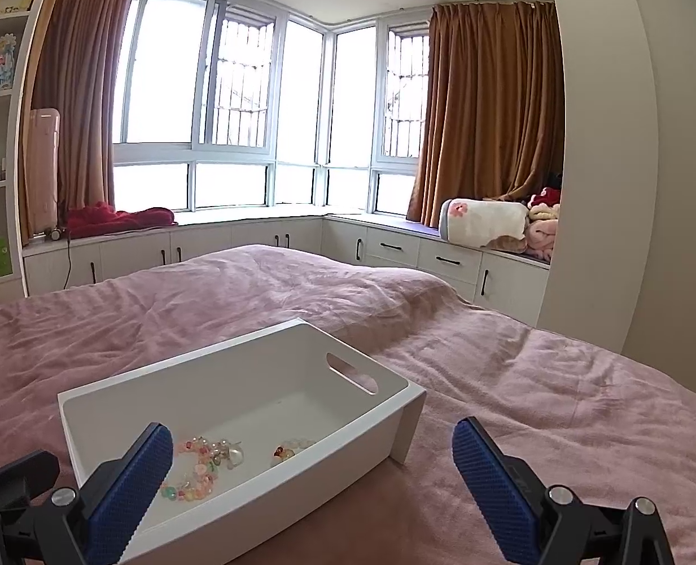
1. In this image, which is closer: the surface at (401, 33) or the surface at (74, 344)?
the surface at (74, 344)
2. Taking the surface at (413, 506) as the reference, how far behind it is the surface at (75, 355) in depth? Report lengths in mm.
178 mm
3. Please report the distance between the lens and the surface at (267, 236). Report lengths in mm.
1964 mm
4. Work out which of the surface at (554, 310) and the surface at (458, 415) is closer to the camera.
the surface at (458, 415)
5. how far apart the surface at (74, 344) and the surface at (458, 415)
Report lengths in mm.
668 mm
